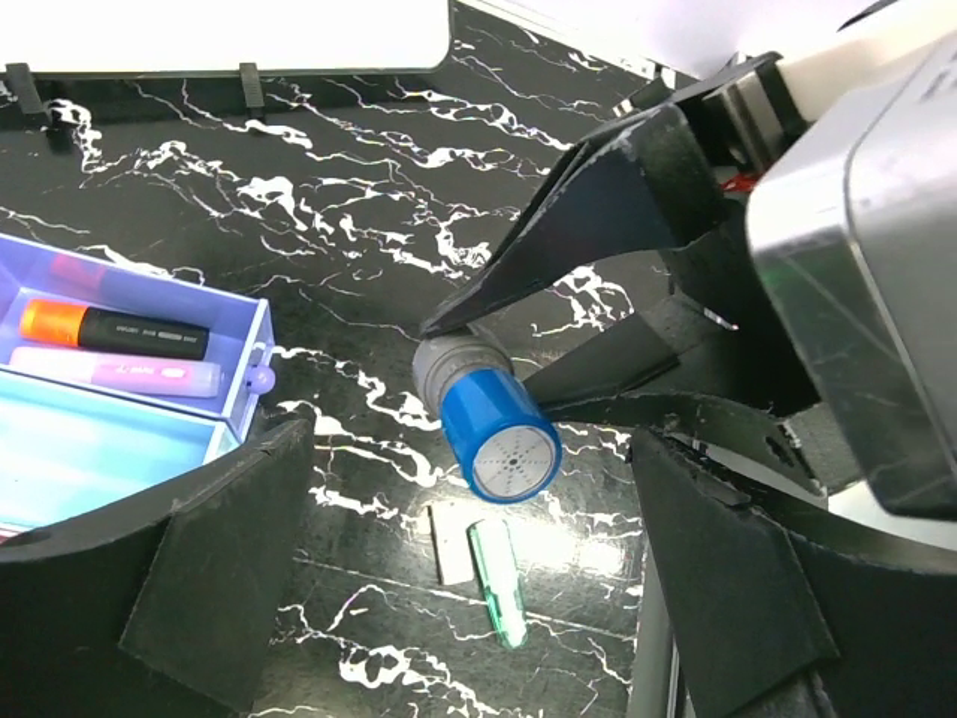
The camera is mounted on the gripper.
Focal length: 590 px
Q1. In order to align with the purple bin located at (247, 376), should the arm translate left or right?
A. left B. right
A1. A

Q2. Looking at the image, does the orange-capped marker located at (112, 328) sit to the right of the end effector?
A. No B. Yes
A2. A

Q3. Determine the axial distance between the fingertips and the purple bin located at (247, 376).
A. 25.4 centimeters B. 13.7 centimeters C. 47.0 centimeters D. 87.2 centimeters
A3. B

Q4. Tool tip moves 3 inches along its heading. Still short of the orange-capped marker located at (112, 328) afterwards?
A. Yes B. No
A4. A

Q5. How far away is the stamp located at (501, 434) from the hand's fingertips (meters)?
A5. 0.008 meters.

